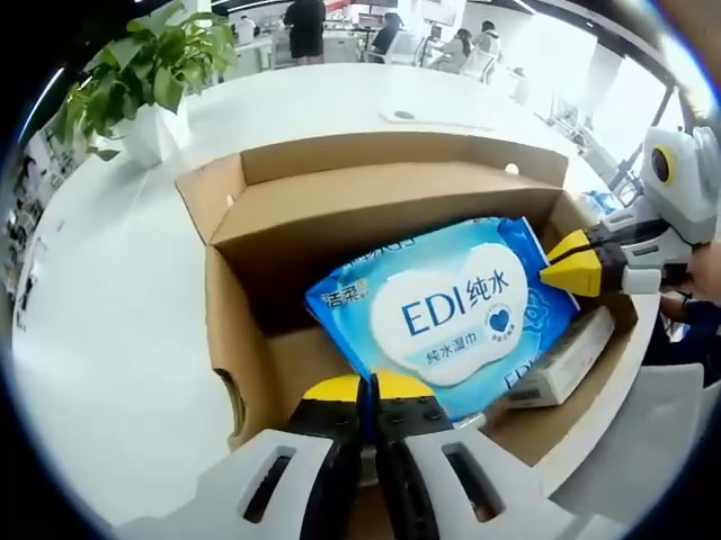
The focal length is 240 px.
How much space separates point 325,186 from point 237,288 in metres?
0.099

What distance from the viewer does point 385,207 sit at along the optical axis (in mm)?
125

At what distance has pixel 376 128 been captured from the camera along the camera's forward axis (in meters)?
0.342

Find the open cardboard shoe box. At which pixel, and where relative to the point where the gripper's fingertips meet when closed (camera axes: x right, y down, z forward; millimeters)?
(231,326), offset (-61, -23, -30)

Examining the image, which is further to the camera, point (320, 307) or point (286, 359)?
point (286, 359)

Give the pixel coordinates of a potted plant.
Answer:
[141, 79]

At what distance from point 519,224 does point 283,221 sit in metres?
0.162

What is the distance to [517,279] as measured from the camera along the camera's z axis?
0.461 feet

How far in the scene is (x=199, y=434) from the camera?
0.114 metres

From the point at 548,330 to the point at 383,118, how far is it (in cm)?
40.5

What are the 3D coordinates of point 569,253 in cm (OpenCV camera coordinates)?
(14.4, -1.0, 12.6)

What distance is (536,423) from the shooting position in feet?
0.317

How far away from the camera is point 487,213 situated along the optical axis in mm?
158

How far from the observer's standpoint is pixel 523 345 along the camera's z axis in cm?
12.7

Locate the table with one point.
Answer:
(101, 314)

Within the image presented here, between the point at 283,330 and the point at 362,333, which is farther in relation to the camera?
the point at 283,330

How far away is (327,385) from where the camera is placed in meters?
0.093

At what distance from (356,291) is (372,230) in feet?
0.119

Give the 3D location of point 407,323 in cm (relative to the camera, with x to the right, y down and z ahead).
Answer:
(2.0, 3.0, 12.4)

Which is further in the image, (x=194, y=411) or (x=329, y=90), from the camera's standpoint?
(x=329, y=90)

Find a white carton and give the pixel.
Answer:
(564,361)
